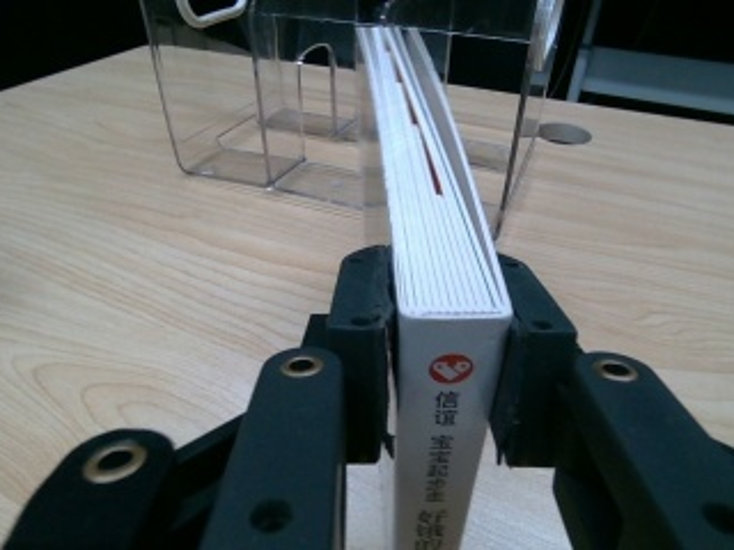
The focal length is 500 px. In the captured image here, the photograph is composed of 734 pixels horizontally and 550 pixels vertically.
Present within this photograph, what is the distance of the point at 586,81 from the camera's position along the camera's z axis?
1.662 m

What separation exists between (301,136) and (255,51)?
7.9cm

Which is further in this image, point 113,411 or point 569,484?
point 113,411

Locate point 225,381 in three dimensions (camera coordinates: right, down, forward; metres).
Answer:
(-0.062, 0.047, 0.224)

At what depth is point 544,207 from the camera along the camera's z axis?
13.20 inches

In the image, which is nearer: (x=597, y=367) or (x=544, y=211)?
(x=597, y=367)

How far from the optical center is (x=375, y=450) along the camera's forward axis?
8.2 cm

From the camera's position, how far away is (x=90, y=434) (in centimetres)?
20.5

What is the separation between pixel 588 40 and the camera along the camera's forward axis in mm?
1599

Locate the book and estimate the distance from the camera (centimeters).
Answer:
(432, 216), 9.8 centimeters

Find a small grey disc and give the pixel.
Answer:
(563, 134)

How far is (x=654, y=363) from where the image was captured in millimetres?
225

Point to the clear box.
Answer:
(248, 104)

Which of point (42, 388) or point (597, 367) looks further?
point (42, 388)

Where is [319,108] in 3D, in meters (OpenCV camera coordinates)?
(-0.044, -0.159, 0.477)

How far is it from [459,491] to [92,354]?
20.6cm

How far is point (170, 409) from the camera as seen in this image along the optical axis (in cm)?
21.3

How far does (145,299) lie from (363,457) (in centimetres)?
22.0

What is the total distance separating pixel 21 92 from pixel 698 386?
0.639m

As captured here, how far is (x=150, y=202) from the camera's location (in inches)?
13.69
